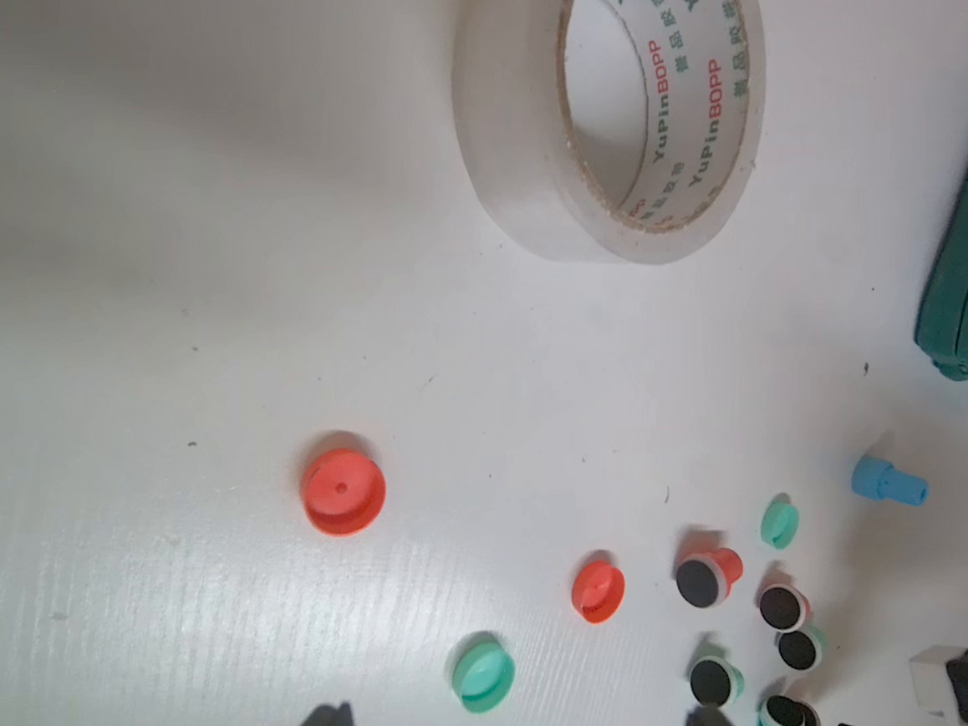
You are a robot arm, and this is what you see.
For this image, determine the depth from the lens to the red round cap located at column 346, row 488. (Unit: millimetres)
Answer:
186mm.
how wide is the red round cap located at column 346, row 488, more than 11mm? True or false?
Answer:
True.
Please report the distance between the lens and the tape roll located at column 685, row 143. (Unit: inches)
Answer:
Maybe 8.2in.
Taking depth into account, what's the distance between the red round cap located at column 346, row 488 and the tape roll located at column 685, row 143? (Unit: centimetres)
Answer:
My estimate is 16.9cm.
